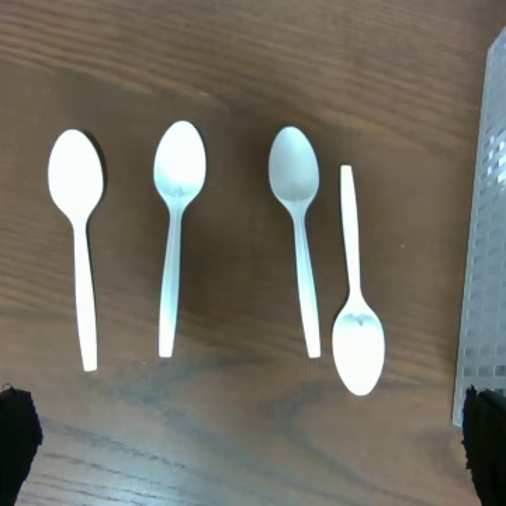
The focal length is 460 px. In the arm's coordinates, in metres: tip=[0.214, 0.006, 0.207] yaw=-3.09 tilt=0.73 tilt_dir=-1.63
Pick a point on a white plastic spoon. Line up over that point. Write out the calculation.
White plastic spoon: pixel (75, 162)
Going straight down, the gripper lands at: (211, 389)
Error right in the image ~ -0.102 m
Error up in the image ~ 0.155 m
Image right, in the arm's axes = (cos(yaw), sin(yaw)) = (cos(-3.09), sin(-3.09)) = (-0.999, -0.052)
Image up, in the arm's axes = (-sin(yaw), cos(yaw)) = (0.052, -0.999)
Move = error right * image right + error up * image up = -0.102 * (-0.999, -0.052) + 0.155 * (0.052, -0.999) = (0.110, -0.150) m
Goal = tip + move = (0.214, 0.006) + (0.110, -0.150) = (0.324, -0.144) m
Length of the move = sqrt(0.110**2 + (-0.150)**2) = 0.186 m
Lined up before moving (within 0.02 m)? 0.186 >= 0.02, so no
